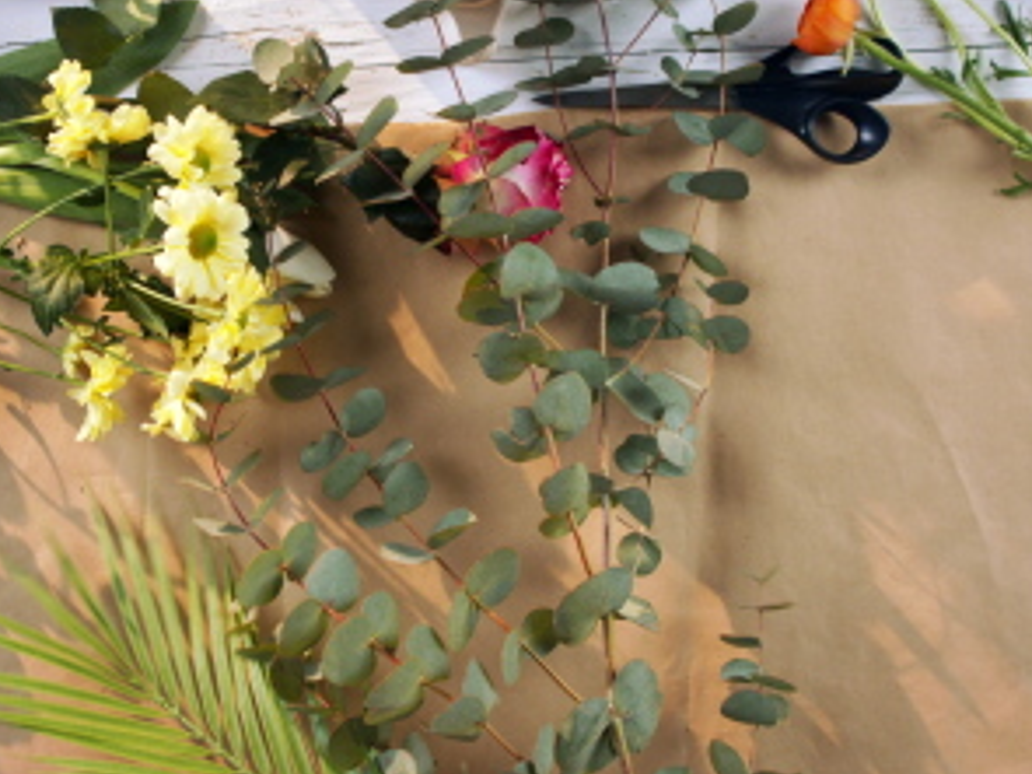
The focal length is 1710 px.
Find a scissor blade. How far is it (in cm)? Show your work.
Location: (631, 96)
Edges: (536, 99), (715, 96)
Span in the image = √((715 - 536)² + (99 - 96)²) = 179 px
Real span ≈ 9.6 cm
Depth = focal length × real span / span in the image = 1710 × 9.6 / 179 = 91.7 cm
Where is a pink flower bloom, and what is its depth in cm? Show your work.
Location: (522, 176)
Edges: (449, 152), (568, 183)
Span in the image = √((568 - 449)² + (183 - 152)²) = 123 px
Real span ≈ 6.3 cm
Depth = focal length × real span / span in the image = 1710 × 6.3 / 123 = 87.6 cm
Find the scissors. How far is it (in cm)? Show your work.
Location: (781, 103)
Edges: (536, 96), (893, 89)
Span in the image = √((893 - 536)² + (96 - 89)²) = 357 px
Real span ≈ 18.9 cm
Depth = focal length × real span / span in the image = 1710 × 18.9 / 357 = 90.5 cm
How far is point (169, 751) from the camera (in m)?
0.83
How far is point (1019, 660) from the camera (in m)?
0.91
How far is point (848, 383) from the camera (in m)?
0.91
